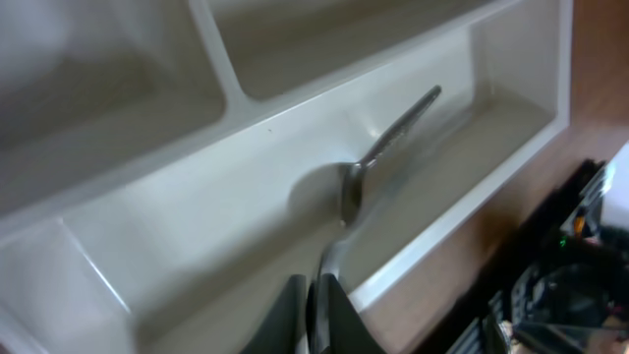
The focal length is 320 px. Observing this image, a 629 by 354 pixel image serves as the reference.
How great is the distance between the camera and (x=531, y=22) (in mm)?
225

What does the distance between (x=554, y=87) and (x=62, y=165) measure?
0.296 metres

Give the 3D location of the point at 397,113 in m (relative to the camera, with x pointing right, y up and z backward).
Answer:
(0.054, 0.043, -0.213)

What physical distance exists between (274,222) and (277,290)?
3.6cm

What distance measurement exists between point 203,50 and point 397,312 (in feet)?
0.817

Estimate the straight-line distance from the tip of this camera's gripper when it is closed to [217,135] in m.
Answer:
0.057

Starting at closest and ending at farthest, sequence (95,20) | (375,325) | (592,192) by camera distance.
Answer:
1. (95,20)
2. (375,325)
3. (592,192)

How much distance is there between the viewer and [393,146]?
217 mm

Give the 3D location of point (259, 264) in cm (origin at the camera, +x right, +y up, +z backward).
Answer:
(-3.1, -4.8, -17.7)

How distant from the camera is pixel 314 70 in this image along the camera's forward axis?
13.1 cm

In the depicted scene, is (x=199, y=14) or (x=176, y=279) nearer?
(x=199, y=14)

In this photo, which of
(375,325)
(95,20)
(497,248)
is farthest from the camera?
(497,248)

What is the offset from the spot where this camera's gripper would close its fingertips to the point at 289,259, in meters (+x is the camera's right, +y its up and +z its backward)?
(-0.014, -0.013, -0.087)

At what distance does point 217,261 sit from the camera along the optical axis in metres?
0.163

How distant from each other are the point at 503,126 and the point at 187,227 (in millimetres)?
237

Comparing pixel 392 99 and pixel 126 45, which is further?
pixel 392 99

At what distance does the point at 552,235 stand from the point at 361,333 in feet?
1.361

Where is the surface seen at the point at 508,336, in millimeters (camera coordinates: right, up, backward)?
(201, -166, -330)

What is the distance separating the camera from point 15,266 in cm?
11.5

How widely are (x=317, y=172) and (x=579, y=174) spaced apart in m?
0.447

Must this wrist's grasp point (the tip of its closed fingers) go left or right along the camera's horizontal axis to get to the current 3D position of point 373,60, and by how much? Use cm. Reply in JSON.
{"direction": "right", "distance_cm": 2.5}

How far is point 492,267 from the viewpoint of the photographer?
35.1cm

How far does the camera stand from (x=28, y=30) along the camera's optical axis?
0.350ft

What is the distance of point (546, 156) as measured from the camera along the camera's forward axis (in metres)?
0.370

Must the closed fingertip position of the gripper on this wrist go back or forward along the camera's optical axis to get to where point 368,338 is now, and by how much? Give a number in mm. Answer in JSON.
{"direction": "back", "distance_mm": 36}

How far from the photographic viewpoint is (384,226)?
0.190m
